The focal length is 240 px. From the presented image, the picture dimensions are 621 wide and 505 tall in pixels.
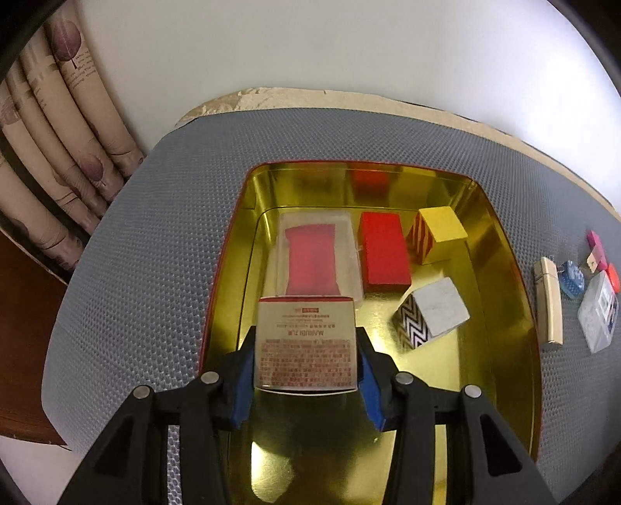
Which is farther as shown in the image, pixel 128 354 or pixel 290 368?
pixel 128 354

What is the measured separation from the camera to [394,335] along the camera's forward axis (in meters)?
0.153

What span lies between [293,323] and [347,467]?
0.113 metres

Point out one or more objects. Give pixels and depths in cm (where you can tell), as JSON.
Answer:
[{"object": "yellow striped cube", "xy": [436, 233], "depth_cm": 15.2}, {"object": "curtain", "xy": [58, 148]}, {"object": "red box", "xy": [383, 251], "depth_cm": 16.5}, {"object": "pink insert", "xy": [312, 258]}, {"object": "gold tin tray", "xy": [500, 249], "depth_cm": 13.0}, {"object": "white zigzag cube", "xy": [430, 313], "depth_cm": 12.5}]

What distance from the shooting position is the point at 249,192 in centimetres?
17.5

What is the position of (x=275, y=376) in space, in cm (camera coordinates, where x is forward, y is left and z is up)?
(9.3, 1.3, -4.6)

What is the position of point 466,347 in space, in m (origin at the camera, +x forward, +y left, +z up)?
(0.144, -0.122, -0.061)

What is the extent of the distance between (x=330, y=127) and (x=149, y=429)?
1.195ft

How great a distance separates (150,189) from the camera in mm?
275

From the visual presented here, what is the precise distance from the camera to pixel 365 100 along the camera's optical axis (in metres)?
0.339

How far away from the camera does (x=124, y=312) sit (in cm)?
19.1

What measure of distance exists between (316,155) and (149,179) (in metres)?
0.250

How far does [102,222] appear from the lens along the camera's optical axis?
261mm

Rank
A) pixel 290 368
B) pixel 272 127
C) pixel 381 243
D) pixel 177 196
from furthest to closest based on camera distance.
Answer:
pixel 272 127, pixel 177 196, pixel 381 243, pixel 290 368

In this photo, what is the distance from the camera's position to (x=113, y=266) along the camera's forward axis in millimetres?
220

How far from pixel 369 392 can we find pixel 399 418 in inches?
0.75

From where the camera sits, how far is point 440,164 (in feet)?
0.840

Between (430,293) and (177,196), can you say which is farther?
(177,196)
